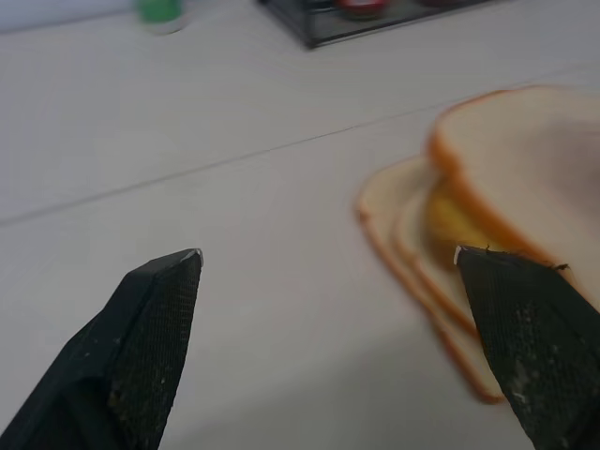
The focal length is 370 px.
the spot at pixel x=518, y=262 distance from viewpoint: 0.081 m
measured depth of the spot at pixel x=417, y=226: 0.191 m
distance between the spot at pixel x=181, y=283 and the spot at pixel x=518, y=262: 0.075 m
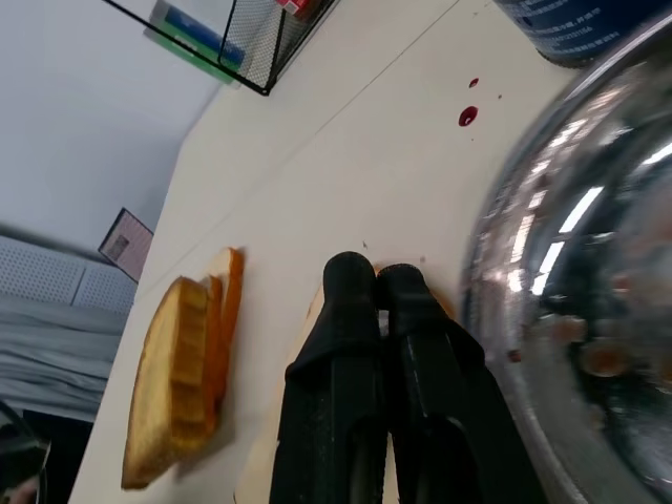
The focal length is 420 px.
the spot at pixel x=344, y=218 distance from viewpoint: 0.241 m
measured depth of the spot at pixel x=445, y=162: 0.187 m
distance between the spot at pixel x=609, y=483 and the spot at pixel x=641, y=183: 0.077 m
